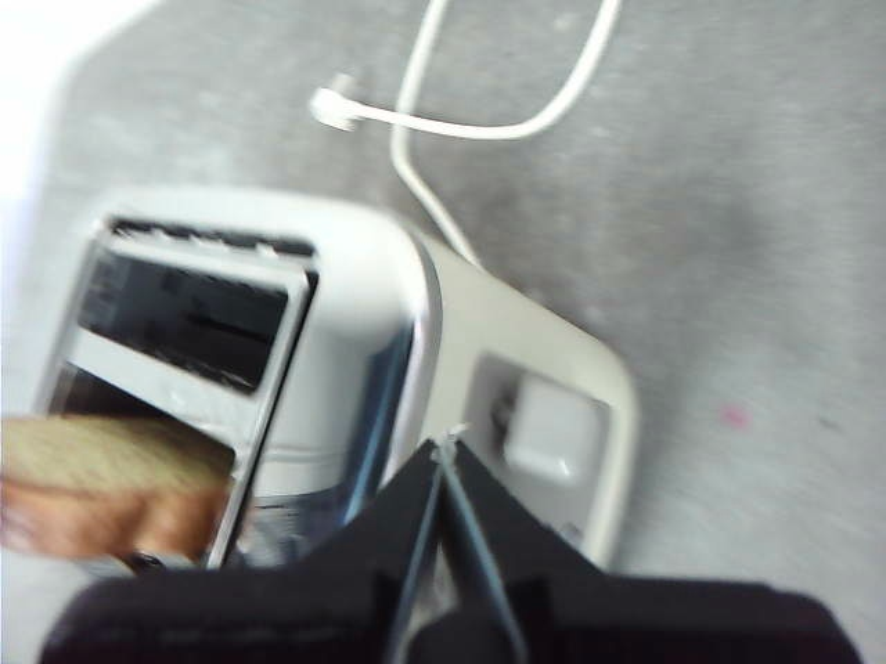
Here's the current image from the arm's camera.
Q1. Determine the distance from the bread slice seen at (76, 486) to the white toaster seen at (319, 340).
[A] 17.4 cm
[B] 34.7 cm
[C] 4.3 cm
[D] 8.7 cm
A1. D

